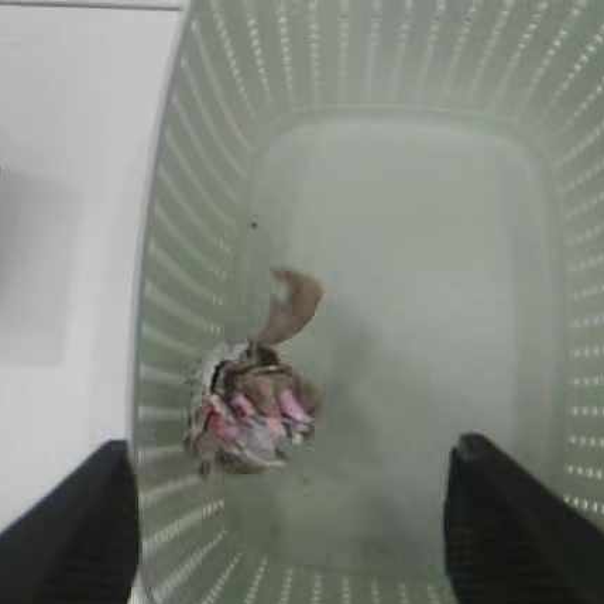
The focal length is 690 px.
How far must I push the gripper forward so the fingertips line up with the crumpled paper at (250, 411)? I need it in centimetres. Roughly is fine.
10 centimetres
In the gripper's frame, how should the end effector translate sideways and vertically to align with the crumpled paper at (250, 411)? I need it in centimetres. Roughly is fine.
Left 1 centimetre and down 5 centimetres
